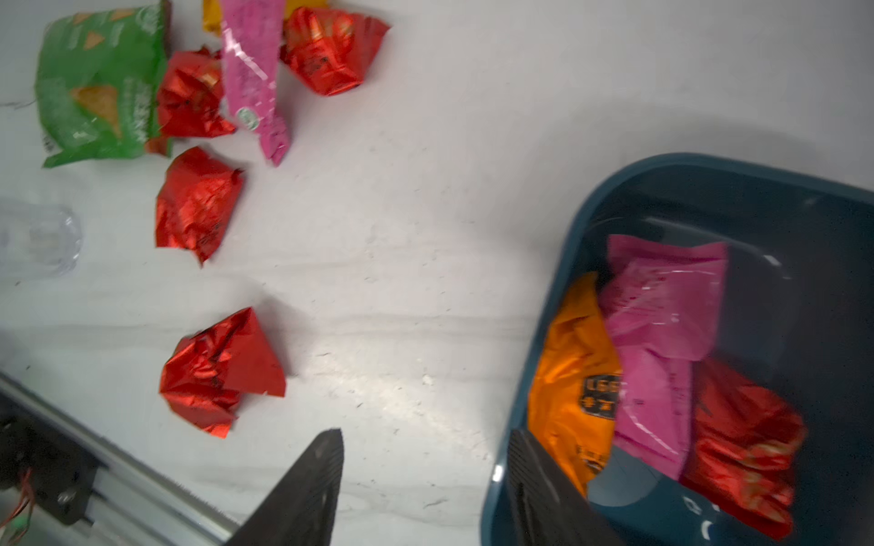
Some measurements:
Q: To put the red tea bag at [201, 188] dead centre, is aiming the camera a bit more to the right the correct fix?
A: No.
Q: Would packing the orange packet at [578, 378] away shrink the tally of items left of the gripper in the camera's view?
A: No.
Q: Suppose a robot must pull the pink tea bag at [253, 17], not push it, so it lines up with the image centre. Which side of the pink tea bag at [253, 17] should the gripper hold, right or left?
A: Right.
